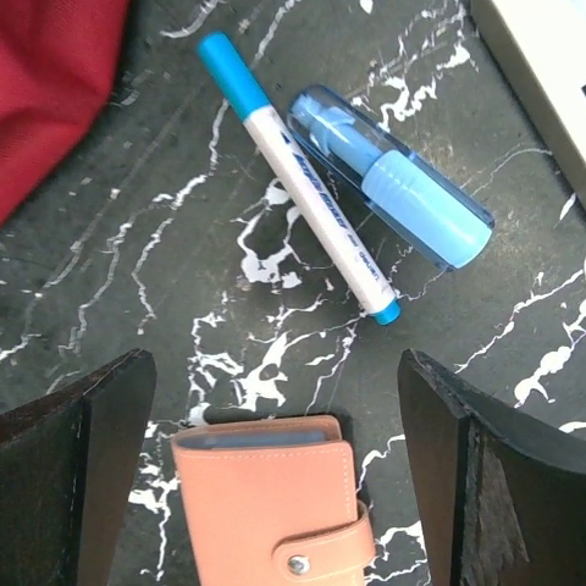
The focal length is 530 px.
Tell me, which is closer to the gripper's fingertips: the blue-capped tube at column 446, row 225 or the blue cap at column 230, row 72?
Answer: the blue-capped tube
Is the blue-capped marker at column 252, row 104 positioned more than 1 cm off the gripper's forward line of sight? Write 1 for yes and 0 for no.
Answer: 1
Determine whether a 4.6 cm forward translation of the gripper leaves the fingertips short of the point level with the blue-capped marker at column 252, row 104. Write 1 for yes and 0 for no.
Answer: 1
